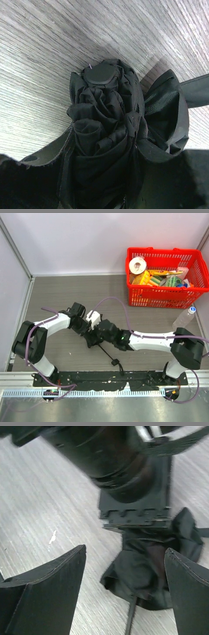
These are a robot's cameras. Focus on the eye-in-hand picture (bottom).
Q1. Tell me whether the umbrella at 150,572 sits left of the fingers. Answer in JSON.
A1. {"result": false}

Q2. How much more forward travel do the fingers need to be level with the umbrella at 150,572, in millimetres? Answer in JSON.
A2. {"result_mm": 13}

